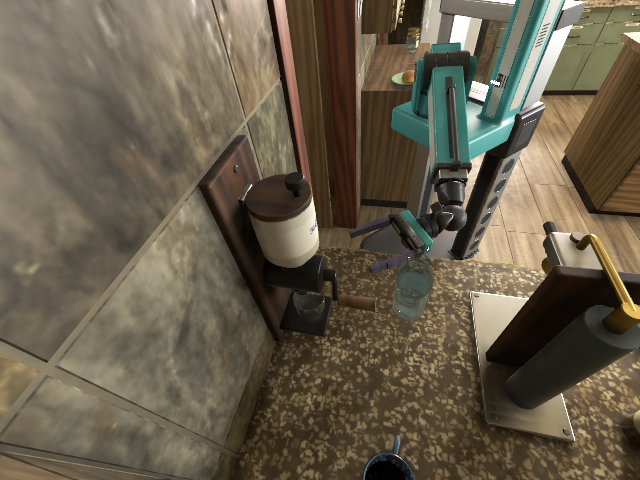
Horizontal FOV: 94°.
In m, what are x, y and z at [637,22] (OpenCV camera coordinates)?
(2.884, -1.976, 2.694)

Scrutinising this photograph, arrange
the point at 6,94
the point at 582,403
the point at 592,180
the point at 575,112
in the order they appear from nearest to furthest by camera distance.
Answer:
the point at 6,94, the point at 582,403, the point at 592,180, the point at 575,112

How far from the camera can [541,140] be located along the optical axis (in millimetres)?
2743

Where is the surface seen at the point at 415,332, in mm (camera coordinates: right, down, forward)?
(228, 221, 708)

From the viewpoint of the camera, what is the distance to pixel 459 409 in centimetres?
59.3

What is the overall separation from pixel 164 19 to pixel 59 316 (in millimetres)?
290

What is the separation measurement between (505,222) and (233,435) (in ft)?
7.233

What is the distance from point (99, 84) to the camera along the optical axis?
0.239 m

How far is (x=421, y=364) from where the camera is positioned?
0.658 metres

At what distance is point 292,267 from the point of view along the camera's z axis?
51.1 centimetres

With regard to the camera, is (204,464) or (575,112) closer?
(204,464)

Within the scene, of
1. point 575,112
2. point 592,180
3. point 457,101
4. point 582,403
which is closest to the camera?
point 582,403

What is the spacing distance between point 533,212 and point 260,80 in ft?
7.631

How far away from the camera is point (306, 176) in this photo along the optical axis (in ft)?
2.596

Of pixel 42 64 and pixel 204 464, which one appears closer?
pixel 42 64

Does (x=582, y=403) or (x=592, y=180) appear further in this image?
(x=592, y=180)

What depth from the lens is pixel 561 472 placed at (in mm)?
515

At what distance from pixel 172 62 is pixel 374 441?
2.236ft

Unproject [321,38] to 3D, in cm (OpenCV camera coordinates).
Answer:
(0.9, -114.1, 168.0)

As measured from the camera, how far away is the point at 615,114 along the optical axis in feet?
6.338

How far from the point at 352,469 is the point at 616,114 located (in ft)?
8.615

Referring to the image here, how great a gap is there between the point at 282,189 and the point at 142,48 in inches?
8.83

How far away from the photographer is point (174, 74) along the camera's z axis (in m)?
0.316
